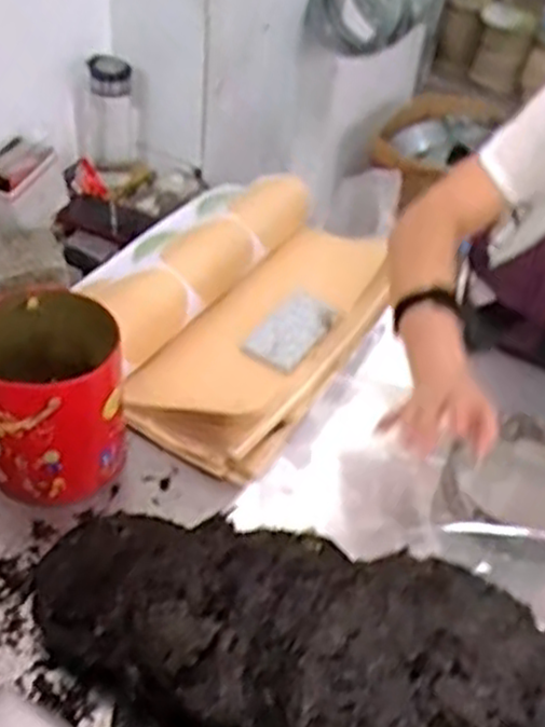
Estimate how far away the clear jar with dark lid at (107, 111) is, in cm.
121.1
